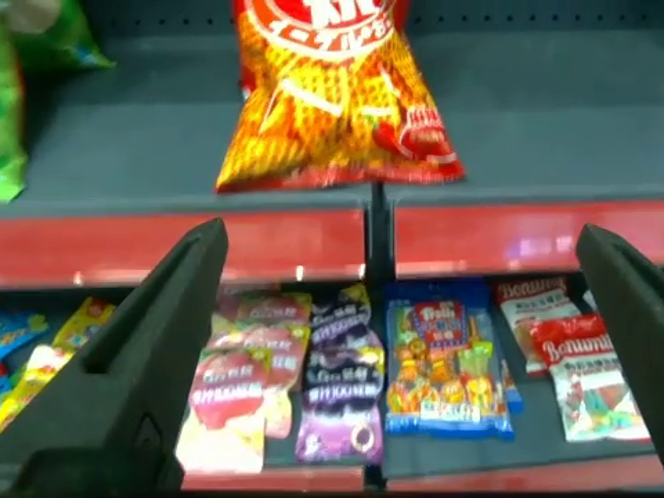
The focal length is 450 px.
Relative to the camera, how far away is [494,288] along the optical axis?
690mm

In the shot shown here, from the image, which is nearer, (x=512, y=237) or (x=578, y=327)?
(x=512, y=237)

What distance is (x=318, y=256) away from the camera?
0.271 meters

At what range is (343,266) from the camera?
272 millimetres

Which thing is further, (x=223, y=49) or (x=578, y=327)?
(x=578, y=327)

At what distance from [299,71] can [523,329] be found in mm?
519

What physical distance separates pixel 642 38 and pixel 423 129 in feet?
1.141

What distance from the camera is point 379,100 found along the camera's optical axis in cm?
25.0

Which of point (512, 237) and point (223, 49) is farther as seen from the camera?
point (223, 49)

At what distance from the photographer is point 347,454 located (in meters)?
0.535

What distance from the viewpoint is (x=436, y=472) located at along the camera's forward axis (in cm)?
52.2

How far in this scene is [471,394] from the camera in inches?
21.61

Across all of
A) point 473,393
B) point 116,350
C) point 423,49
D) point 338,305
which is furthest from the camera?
point 338,305

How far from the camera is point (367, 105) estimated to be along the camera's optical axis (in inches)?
9.80

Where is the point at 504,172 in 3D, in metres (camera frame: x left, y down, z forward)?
(-0.109, -0.048, 0.282)

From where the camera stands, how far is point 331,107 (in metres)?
0.246

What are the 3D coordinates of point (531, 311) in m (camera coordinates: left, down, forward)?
(-0.290, 0.091, 0.640)

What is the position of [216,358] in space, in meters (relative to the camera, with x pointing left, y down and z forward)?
(0.148, 0.143, 0.608)

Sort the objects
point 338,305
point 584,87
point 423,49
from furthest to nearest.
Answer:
point 338,305 > point 423,49 > point 584,87

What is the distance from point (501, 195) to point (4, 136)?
31.1cm

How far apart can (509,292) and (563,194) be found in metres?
0.443

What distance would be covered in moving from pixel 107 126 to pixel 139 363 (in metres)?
0.325
